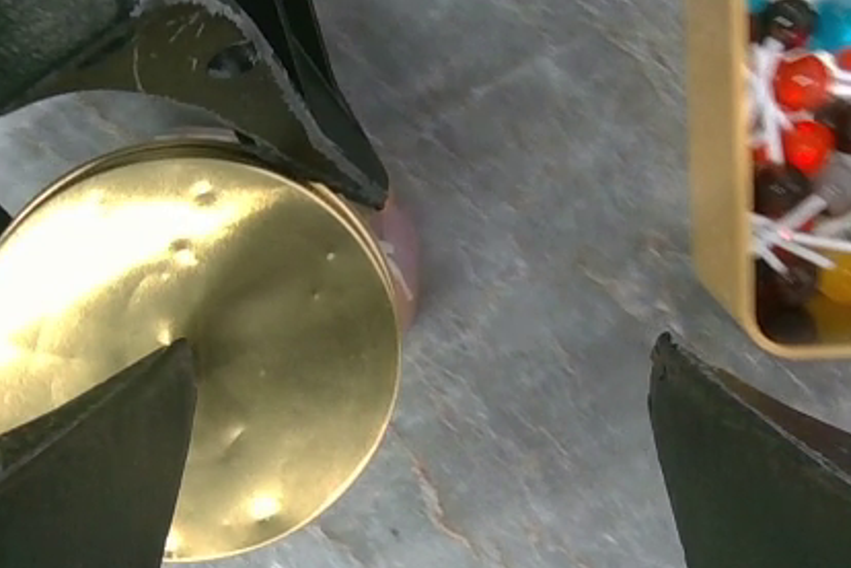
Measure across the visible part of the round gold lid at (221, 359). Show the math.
Physical size ~ 8.0 cm
Edge pixels: (13, 227), (370, 454)
Size in the image = sqrt((370 - 13)**2 + (454 - 227)**2) = 423 px
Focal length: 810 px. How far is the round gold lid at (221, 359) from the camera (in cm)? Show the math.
Depth = focal length * physical size / size in the image = 810 * 8.0 / 423 = 15.3 cm
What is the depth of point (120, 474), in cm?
11.4
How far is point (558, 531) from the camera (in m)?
0.241
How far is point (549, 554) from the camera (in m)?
0.243
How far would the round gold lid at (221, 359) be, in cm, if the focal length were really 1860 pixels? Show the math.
Depth = focal length * physical size / size in the image = 1860 * 8.0 / 423 = 35.2 cm
